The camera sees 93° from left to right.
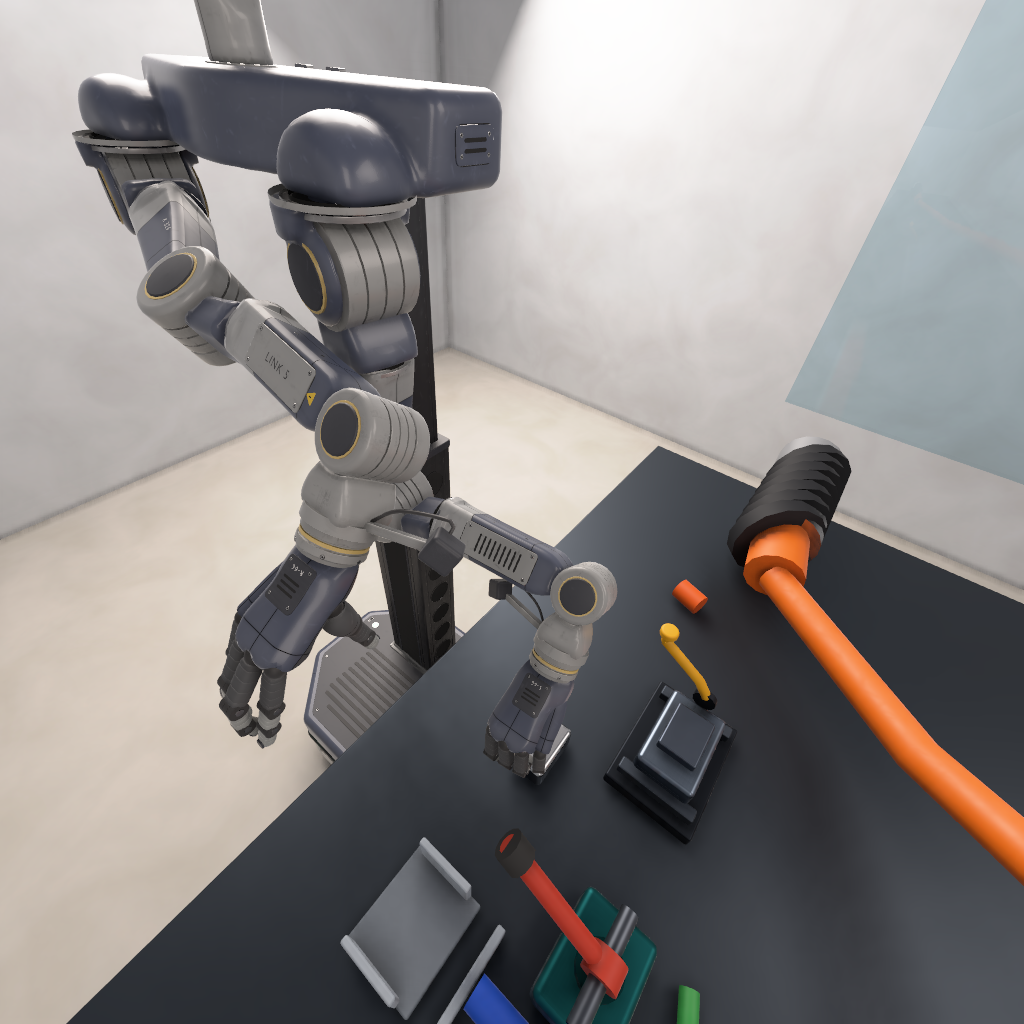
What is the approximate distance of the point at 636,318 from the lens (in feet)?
8.634

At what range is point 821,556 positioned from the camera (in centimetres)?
113.8

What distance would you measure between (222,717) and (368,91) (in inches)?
67.91

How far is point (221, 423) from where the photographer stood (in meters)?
2.542

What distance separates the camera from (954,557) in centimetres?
226.4

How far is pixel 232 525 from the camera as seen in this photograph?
2.162m

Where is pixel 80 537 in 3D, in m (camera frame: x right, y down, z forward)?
(-1.853, 0.110, 2.057)

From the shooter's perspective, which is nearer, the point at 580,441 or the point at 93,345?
the point at 93,345

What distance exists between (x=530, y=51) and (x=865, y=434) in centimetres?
241.1

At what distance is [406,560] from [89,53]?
82.40 inches

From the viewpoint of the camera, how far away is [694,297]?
94.17 inches

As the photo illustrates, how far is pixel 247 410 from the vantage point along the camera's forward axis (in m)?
2.623

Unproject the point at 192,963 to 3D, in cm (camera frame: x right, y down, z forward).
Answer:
(-38.1, 53.9, 57.2)

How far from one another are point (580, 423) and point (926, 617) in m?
2.145

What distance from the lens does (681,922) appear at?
2.056 ft

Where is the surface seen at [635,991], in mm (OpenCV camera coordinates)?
(138, 538, 537)

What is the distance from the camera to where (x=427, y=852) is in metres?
0.619

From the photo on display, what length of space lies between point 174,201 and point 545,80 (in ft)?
8.249

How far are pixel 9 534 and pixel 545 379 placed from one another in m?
2.833

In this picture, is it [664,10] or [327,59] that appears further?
[327,59]

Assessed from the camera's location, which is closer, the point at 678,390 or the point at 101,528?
the point at 101,528

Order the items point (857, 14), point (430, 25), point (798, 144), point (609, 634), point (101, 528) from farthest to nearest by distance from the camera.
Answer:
1. point (430, 25)
2. point (101, 528)
3. point (798, 144)
4. point (857, 14)
5. point (609, 634)

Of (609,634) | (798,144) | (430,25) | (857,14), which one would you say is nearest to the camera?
(609,634)
